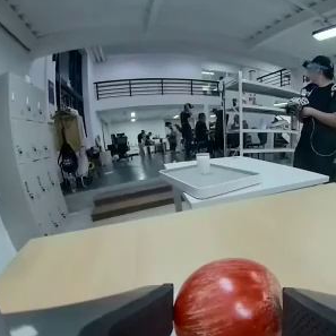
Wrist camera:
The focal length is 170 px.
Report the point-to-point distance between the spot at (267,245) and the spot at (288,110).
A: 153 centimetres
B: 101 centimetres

A

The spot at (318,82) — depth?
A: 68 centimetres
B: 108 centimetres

B

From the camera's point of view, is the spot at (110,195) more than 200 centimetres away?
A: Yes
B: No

A

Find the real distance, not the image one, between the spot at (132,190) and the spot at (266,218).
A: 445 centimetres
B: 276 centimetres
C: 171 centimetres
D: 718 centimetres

B

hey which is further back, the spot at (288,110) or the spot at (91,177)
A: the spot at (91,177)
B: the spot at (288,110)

A

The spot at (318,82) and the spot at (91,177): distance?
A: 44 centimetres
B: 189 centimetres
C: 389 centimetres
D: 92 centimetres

C

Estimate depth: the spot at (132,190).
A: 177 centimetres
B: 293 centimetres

B

